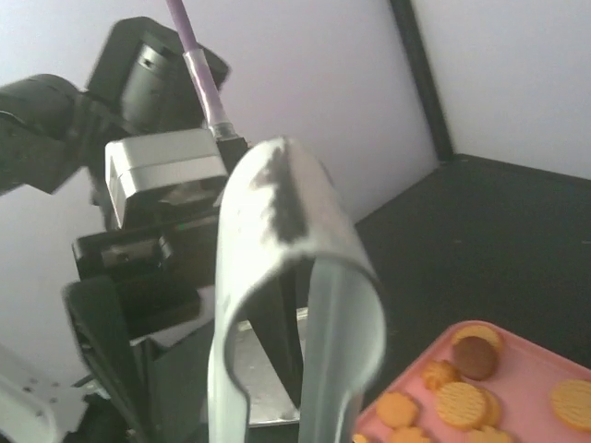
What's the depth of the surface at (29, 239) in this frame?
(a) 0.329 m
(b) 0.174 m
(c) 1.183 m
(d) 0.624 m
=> (d)
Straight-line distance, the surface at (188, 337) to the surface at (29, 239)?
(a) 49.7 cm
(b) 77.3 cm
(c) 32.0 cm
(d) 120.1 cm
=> (c)
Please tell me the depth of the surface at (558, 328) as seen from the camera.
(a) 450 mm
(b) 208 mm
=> (a)
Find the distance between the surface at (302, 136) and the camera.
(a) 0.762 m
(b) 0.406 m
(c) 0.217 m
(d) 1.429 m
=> (a)
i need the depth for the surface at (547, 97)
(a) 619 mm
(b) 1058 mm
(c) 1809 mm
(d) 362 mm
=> (a)
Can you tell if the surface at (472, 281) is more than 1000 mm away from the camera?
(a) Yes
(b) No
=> (b)
